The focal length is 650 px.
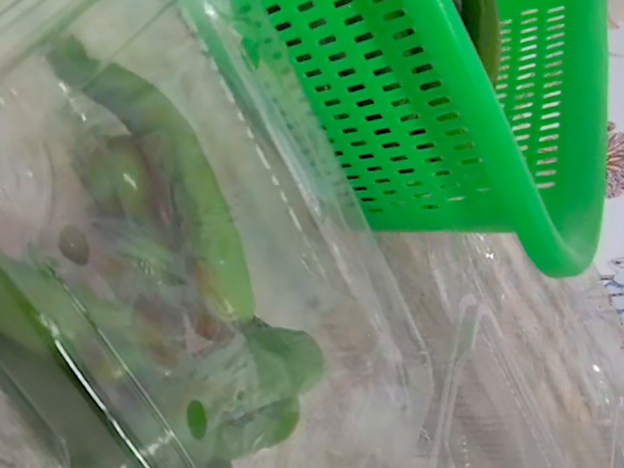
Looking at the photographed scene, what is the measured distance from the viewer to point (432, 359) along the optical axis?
0.42 m

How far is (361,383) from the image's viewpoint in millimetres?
347

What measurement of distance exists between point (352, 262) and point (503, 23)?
16.8 centimetres

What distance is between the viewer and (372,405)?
1.157ft

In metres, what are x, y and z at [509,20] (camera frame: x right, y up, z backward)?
(0.102, 0.112, -0.438)

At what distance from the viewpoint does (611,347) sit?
79.6 centimetres

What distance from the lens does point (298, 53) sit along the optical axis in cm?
25.8

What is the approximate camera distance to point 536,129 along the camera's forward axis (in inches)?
14.82

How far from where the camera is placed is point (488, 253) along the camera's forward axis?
533 millimetres

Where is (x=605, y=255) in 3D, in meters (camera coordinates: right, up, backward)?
(0.273, -0.025, -0.782)

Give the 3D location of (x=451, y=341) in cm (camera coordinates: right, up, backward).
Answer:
(7.9, -6.4, -44.9)

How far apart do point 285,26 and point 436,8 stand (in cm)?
5.9

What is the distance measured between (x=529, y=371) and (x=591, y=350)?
0.19m

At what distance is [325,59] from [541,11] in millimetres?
218

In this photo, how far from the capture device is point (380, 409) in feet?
1.18

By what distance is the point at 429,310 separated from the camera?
43.0 centimetres
